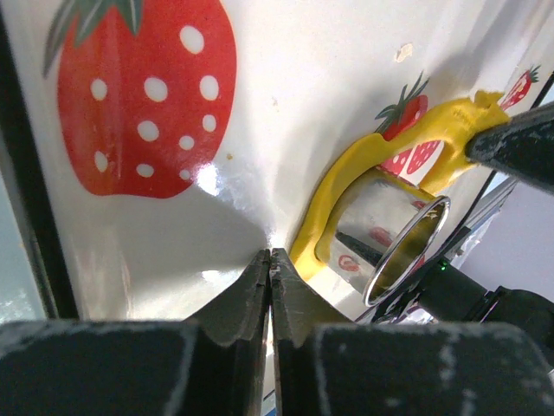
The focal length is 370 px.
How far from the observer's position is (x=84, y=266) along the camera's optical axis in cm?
8.7

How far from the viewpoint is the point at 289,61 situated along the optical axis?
0.099 meters

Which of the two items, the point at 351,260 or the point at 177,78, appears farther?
the point at 351,260

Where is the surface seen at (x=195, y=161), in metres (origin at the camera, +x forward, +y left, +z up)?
(0.096, 0.021, 0.012)

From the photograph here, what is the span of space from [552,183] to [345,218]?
0.113 metres

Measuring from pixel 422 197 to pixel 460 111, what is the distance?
59 millimetres

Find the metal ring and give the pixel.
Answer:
[381,221]

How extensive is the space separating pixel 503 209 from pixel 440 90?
0.582 metres

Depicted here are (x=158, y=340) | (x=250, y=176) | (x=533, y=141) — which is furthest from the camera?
(x=533, y=141)

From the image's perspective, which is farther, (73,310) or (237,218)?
(237,218)

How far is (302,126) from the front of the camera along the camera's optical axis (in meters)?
0.121

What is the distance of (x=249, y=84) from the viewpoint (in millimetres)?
94

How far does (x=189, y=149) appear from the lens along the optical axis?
9.2 cm

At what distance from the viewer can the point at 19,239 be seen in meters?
0.077

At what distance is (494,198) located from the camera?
0.555m

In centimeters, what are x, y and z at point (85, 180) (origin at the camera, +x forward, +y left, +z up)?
(7.4, 3.9, 0.6)

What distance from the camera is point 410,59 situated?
145mm

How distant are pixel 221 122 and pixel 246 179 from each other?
2.5 cm
